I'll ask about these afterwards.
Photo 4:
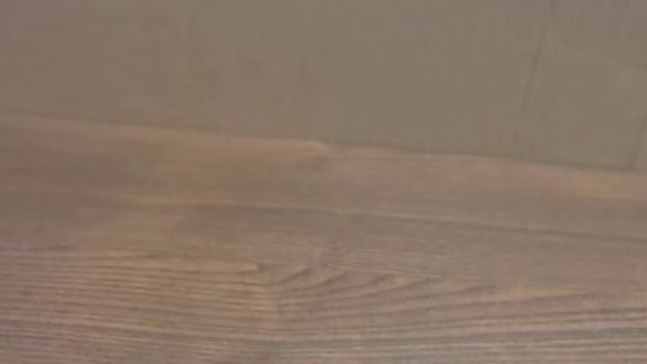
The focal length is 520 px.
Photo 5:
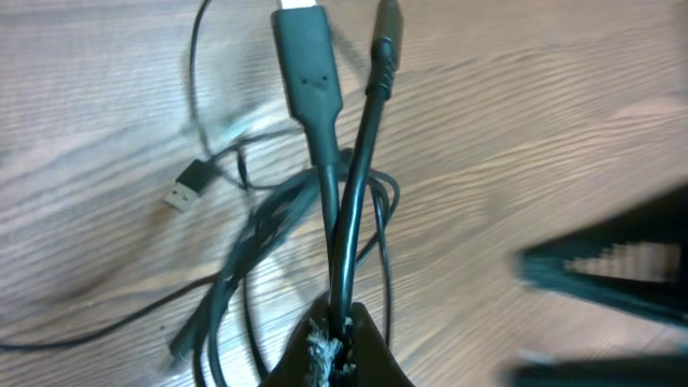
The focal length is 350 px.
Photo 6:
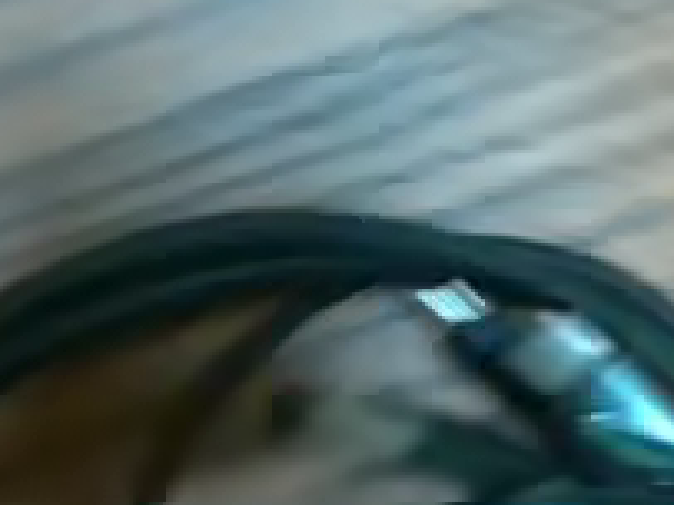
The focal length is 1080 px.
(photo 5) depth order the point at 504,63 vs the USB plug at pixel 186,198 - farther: the point at 504,63
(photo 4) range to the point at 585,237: 45.5 cm
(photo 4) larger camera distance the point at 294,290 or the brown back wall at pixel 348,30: the brown back wall at pixel 348,30
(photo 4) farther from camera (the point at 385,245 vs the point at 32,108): the point at 32,108
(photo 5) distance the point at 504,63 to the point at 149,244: 44.4 cm
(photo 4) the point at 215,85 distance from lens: 62.2 cm
